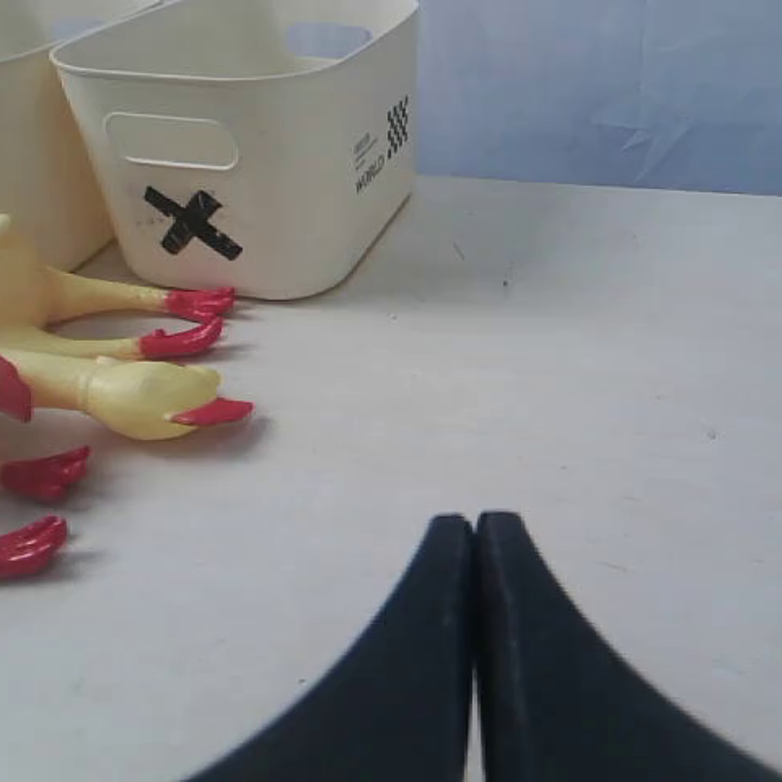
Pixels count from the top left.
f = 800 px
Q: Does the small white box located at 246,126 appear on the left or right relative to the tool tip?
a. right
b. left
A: b
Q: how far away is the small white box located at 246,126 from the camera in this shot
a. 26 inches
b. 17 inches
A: b
